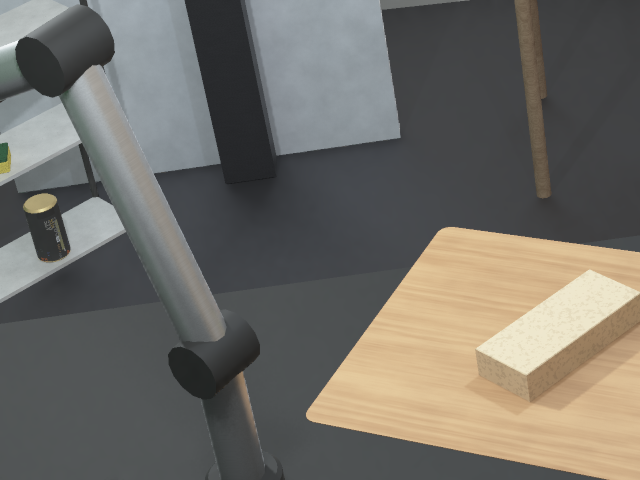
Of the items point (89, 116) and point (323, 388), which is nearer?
point (89, 116)

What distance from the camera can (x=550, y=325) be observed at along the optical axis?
5.784ft

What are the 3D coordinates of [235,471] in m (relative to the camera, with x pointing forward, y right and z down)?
(1.626, -0.074, 0.204)

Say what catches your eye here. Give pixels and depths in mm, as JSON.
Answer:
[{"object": "box", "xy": [558, 335], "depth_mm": 1748}]

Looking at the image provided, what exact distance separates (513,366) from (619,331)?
0.129 metres

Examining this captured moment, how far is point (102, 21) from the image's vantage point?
147.9 centimetres

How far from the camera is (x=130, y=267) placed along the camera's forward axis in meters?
3.530

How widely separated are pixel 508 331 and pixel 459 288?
0.139 meters

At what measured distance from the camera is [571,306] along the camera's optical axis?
1.783 metres

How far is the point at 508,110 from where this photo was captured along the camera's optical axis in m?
3.794

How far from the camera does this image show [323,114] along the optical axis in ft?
12.251

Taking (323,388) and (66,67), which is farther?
(323,388)

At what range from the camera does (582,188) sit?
137.98 inches

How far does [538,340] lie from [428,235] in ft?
5.618

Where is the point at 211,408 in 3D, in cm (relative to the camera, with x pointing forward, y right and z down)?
(159.0, -9.4, 14.5)

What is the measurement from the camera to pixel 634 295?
1781 mm

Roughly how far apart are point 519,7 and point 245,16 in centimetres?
56.8

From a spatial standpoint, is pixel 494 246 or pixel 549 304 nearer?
pixel 549 304
